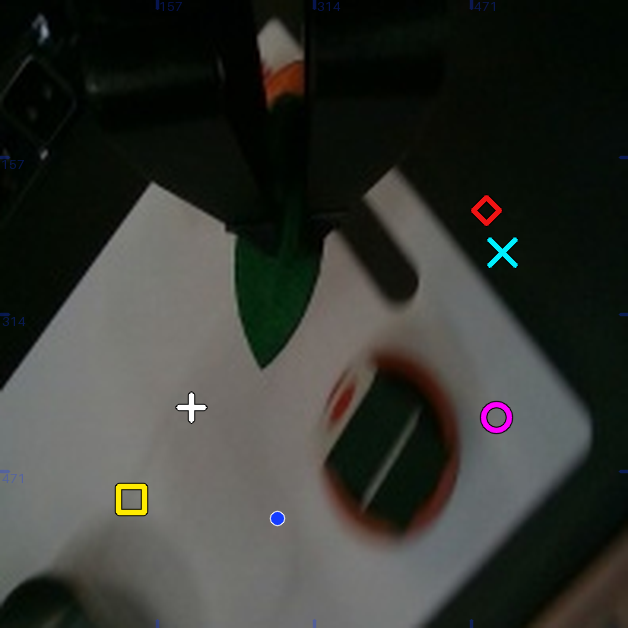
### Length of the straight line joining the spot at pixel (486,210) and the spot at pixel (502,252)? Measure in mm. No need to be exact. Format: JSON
{"estimate_mm": 19}

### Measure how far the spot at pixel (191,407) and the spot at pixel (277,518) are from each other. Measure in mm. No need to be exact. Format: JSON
{"estimate_mm": 72}

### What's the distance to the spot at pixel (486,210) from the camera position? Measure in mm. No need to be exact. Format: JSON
{"estimate_mm": 260}

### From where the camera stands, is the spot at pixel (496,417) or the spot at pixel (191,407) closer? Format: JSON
{"estimate": "spot at pixel (496,417)"}

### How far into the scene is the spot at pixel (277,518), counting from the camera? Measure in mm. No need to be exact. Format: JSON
{"estimate_mm": 260}

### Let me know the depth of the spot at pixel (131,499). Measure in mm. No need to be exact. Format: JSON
{"estimate_mm": 289}

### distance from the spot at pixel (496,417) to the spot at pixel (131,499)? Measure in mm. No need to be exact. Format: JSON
{"estimate_mm": 206}

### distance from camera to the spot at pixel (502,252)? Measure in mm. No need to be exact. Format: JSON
{"estimate_mm": 253}

